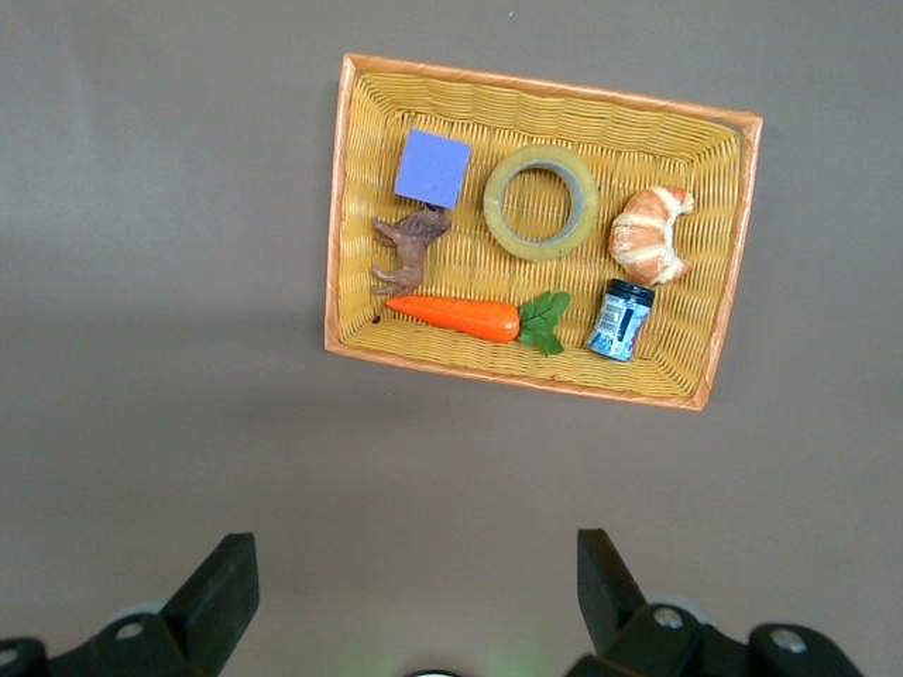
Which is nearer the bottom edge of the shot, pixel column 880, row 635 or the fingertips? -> pixel column 880, row 635
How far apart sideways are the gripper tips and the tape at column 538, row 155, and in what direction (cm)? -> right by 9.5 centimetres
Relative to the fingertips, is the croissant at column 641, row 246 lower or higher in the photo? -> higher
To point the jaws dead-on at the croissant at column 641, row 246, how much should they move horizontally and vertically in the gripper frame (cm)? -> right by 19.8 centimetres and up by 10.9 centimetres
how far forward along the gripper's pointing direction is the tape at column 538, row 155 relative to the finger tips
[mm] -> 385 millimetres
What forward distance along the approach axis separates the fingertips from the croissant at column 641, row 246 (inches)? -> 15.2 inches
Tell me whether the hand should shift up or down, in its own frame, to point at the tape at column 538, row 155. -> up
